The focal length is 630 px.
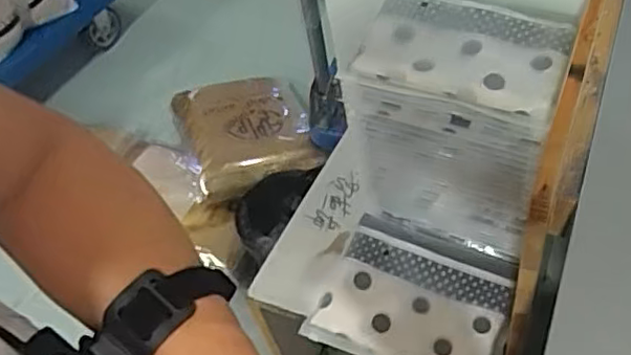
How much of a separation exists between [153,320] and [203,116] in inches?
39.17

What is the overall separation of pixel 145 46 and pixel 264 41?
11.59 inches

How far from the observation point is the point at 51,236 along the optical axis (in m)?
0.373

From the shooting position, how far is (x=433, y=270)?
757 mm

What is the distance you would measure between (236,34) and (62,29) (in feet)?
1.279

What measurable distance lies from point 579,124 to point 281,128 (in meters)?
0.852

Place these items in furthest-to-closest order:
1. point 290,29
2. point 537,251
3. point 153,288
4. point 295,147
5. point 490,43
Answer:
point 290,29
point 295,147
point 490,43
point 537,251
point 153,288

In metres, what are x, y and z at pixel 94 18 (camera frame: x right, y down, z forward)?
(-0.514, -0.385, 1.622)

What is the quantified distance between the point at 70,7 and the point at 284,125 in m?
0.589

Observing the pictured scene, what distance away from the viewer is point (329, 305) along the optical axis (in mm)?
752

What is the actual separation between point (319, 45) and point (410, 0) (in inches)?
17.42

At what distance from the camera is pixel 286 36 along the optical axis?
1627mm

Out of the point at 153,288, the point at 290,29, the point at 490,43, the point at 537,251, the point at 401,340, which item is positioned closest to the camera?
the point at 153,288

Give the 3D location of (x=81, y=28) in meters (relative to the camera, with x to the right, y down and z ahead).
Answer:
(-0.546, -0.361, 1.632)

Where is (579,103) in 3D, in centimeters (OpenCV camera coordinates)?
(21.2, -5.9, 47.7)

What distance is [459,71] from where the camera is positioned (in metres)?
0.616

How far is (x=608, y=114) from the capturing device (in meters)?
0.544

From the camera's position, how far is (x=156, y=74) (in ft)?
5.527

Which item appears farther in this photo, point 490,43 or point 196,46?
point 196,46

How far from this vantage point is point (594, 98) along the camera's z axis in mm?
495

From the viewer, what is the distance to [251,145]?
1.263 meters

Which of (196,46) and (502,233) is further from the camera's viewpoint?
(196,46)

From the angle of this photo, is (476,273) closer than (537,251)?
No
